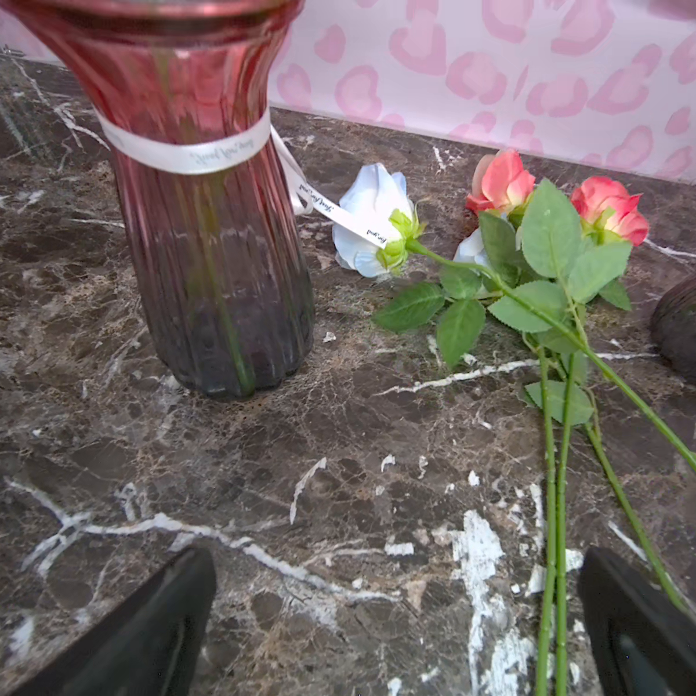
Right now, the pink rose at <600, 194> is 0.39 metres from the gripper tips.
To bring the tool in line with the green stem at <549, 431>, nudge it right.
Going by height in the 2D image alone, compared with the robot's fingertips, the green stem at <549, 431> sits higher.
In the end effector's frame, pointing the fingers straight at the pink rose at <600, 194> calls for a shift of 0.20 metres right and 0.04 metres up.
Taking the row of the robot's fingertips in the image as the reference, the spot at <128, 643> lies below it.
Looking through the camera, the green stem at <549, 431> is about 0.29 metres away.
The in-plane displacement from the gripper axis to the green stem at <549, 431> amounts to 0.11 metres right and 0.10 metres down.
